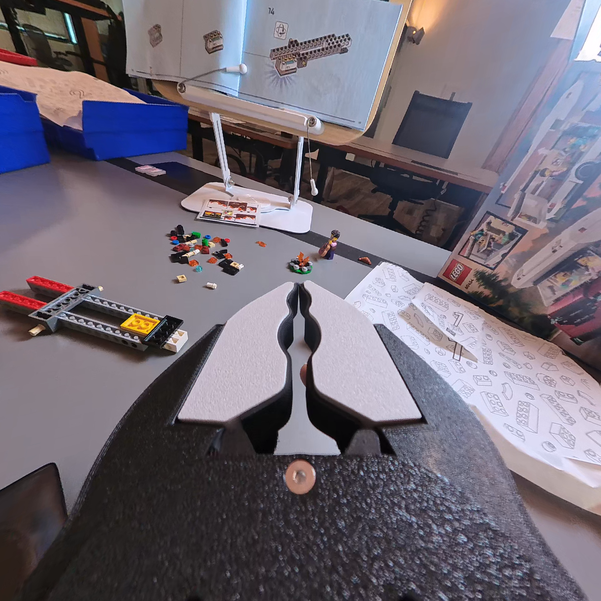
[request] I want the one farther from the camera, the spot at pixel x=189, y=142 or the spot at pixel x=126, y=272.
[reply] spot at pixel x=189, y=142
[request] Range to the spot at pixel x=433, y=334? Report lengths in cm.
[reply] 29.1
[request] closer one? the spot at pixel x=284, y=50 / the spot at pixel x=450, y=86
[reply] spot at pixel x=284, y=50
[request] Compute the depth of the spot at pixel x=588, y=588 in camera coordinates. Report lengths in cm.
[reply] 14.5
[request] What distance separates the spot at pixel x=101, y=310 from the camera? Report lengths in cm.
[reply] 22.5
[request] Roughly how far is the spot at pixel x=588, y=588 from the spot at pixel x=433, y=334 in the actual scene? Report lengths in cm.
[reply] 19.4
